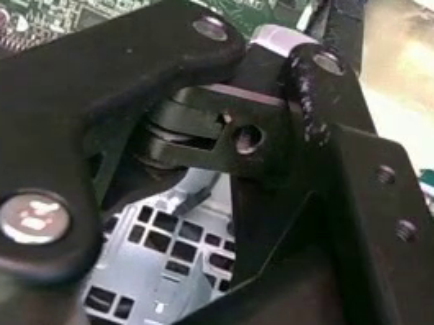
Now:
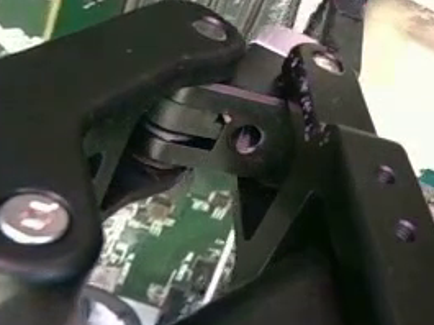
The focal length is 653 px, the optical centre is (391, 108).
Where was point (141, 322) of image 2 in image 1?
hidden
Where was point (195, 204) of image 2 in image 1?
hidden
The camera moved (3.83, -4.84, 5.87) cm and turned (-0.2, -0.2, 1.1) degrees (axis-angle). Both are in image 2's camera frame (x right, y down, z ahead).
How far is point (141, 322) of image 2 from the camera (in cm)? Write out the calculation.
In image 1: hidden, so can't triangulate
Estimated depth: about 23.0 cm
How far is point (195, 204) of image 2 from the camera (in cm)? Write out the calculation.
In image 1: hidden, so can't triangulate
Estimated depth: about 20.9 cm
